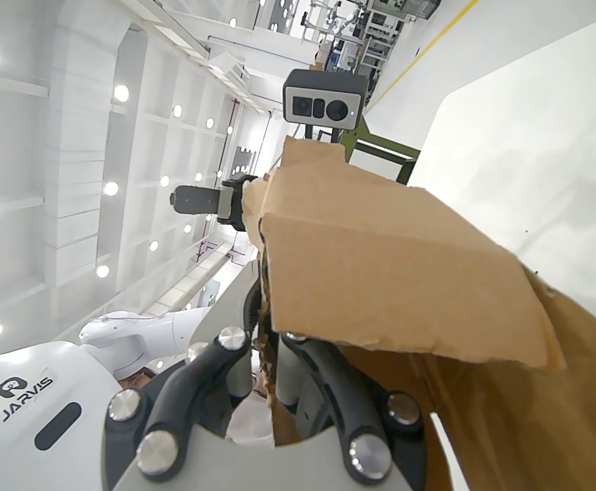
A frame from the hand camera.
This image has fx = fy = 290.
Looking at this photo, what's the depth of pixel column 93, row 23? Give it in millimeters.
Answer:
2727
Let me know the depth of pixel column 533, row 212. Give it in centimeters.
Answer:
27.5
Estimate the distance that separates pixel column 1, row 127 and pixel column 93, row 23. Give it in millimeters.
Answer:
1436
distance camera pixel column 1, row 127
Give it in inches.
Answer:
98.7
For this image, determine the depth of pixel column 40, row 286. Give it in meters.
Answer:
3.283
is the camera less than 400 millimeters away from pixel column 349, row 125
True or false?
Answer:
True.
